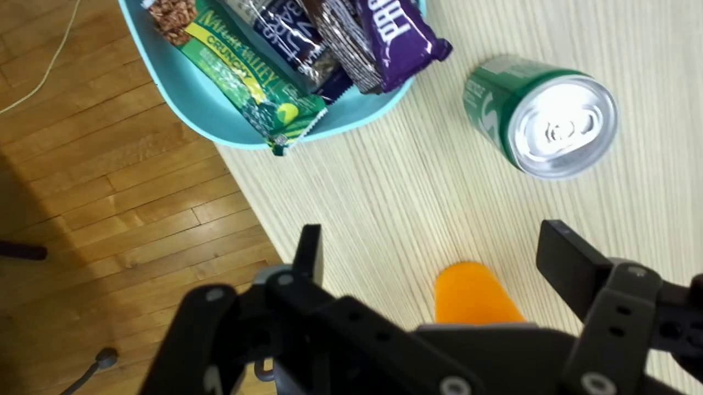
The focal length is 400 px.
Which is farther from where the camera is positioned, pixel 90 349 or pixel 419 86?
pixel 90 349

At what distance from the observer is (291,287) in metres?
0.112

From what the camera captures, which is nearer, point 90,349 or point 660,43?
point 660,43

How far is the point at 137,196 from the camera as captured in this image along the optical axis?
49.52 inches

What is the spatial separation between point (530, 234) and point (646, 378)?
280 millimetres

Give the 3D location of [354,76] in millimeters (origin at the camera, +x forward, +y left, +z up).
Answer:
(265, 0, 80)

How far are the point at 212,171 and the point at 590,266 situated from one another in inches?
47.14

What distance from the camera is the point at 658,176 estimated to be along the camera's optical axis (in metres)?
0.316

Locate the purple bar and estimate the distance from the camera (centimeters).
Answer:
[406,52], 23.9 centimeters

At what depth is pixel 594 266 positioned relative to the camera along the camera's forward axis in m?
0.125

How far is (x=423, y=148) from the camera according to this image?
318 mm

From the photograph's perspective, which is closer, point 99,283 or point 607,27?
point 607,27

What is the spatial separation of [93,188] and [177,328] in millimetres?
1391

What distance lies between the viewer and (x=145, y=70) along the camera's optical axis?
1.097 meters

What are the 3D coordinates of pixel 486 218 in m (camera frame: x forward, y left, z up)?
(0.338, -0.111, -0.017)

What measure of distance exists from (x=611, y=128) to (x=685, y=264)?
0.232m

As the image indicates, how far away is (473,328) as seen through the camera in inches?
3.81

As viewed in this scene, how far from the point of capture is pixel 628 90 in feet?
0.957
